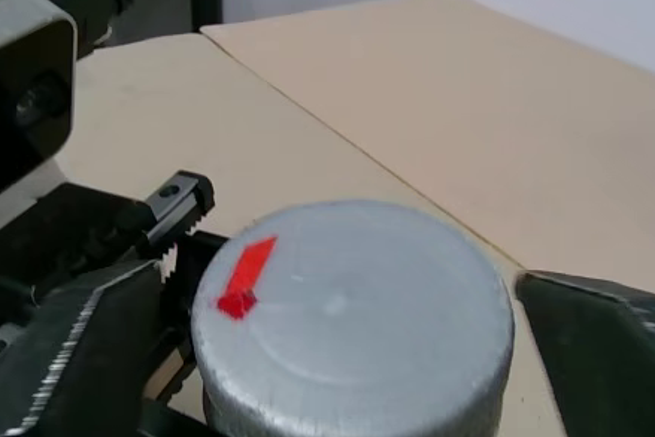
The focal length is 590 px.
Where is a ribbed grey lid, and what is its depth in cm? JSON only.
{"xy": [348, 330], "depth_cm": 8.3}
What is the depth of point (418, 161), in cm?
45.0
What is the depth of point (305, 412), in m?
0.074
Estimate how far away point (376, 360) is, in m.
0.080
